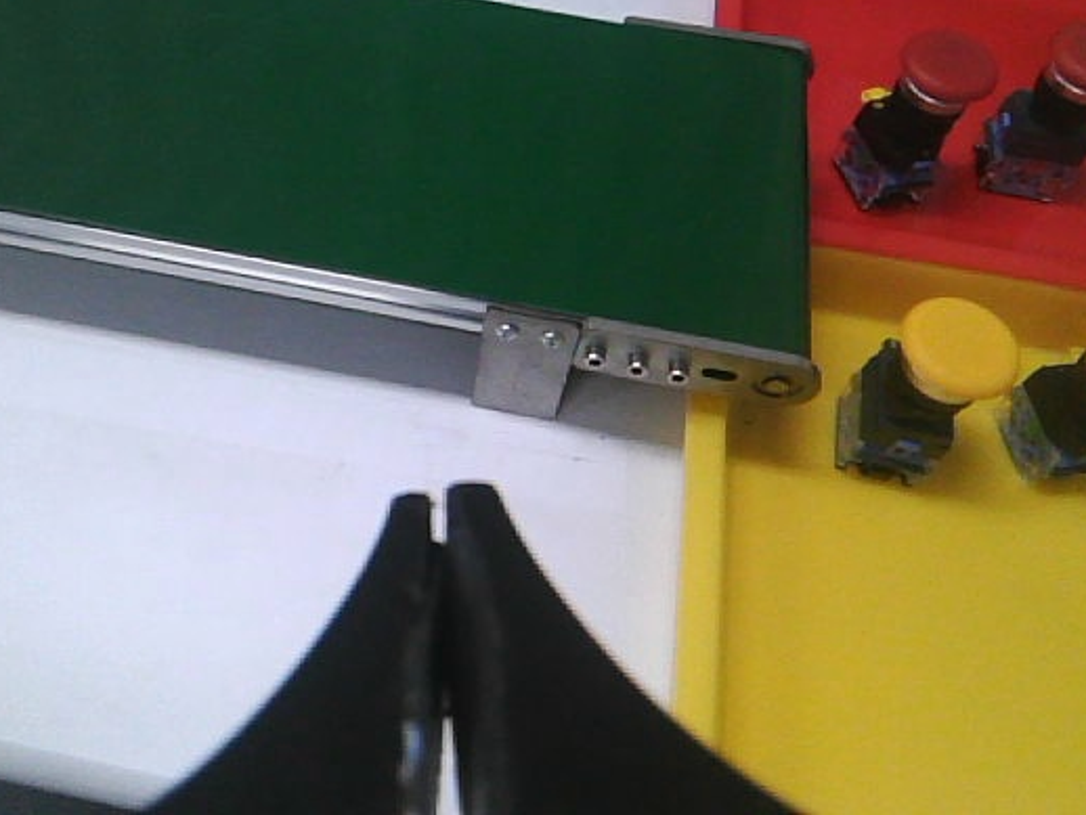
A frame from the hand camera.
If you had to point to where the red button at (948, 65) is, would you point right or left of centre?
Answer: right
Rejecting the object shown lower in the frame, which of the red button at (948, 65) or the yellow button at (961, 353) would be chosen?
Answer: the red button
